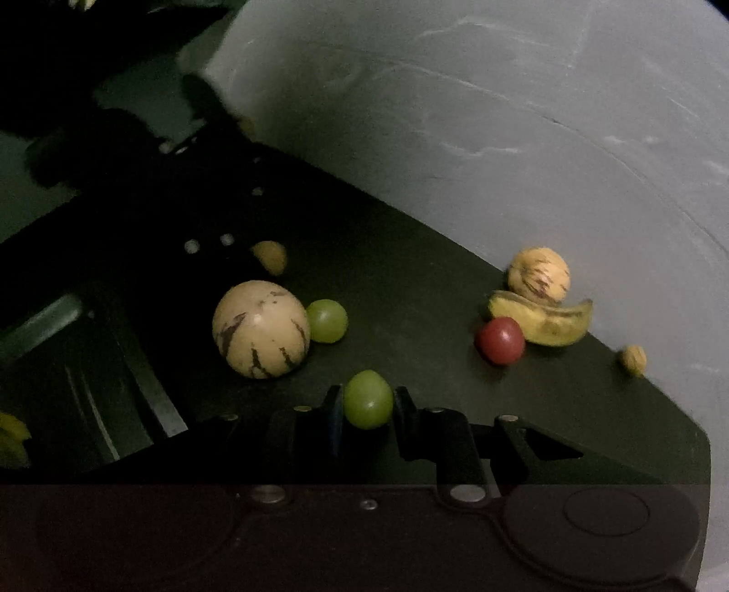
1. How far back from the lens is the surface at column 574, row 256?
26.6 centimetres
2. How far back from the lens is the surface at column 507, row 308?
23.5 centimetres
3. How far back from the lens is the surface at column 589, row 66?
17.0 centimetres
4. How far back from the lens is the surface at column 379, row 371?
21.2 centimetres
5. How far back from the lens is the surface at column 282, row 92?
35.5 centimetres
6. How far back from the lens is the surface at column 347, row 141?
34.6 centimetres
